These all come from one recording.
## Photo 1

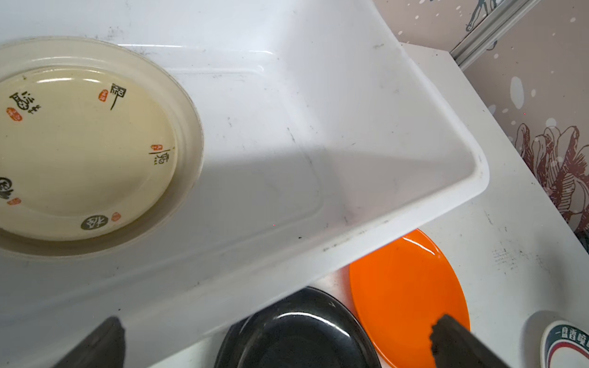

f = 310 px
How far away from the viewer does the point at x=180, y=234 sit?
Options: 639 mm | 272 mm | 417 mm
272 mm

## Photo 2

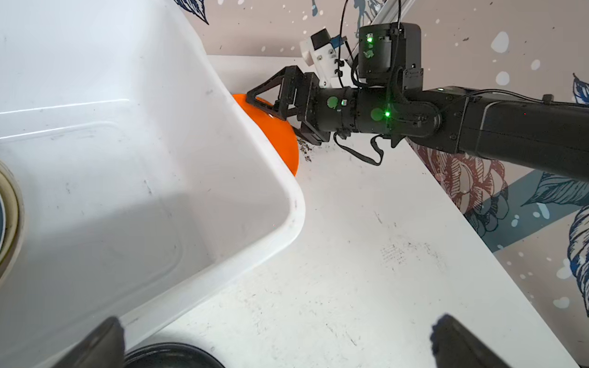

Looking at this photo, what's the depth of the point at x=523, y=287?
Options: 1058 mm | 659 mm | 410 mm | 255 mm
659 mm

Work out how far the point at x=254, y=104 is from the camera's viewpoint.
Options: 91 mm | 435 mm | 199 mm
435 mm

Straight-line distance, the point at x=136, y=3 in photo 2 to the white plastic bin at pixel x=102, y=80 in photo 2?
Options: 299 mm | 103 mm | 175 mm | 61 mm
103 mm

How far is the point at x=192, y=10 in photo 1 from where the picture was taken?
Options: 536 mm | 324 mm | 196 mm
324 mm

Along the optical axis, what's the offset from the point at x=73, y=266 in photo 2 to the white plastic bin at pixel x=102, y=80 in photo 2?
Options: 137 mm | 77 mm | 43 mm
77 mm

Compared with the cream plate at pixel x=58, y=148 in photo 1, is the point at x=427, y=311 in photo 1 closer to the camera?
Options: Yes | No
No

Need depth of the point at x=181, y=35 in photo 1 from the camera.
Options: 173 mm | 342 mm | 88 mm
342 mm

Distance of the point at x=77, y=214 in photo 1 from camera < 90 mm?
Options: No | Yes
No

